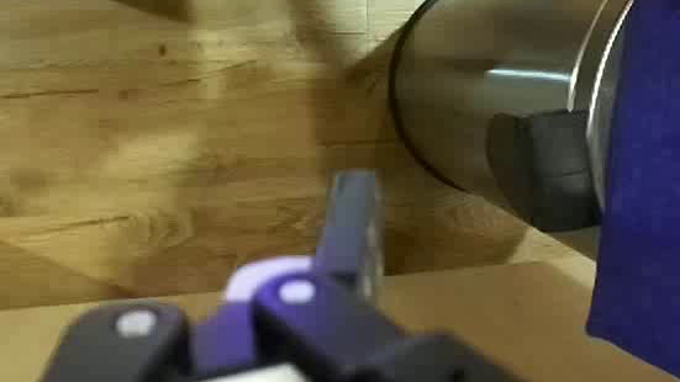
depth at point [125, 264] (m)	1.16
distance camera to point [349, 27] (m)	1.16
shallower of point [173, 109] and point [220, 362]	point [220, 362]
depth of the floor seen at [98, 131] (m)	1.14
